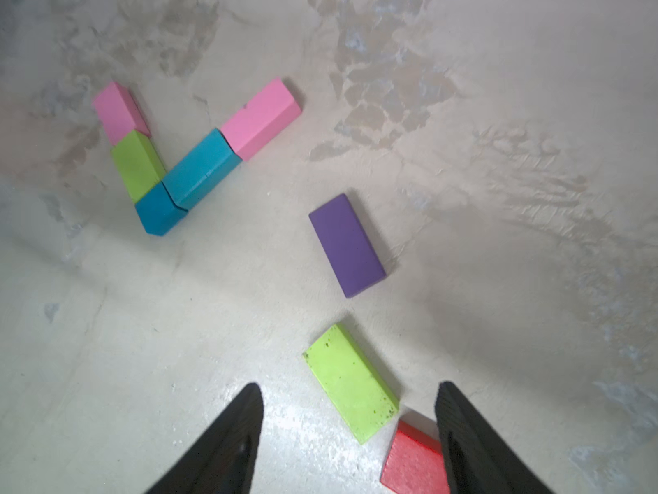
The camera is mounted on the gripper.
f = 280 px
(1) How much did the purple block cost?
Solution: Can't tell from the photo.
(2) At what distance from the camera does pixel 613,76 appear? Use cm.
Solution: 16.8
(3) How long would a straight line from the teal square at 159,212 to pixel 47,388 be? Use cm.
Solution: 17.2
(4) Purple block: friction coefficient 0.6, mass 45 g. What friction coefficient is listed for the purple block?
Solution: 0.6
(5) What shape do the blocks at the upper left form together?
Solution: They form a V shape, like a check mark.
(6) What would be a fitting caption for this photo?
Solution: Colorful blocks lie scattered on a worn gray surface beneath a dark two-fingered gripper.
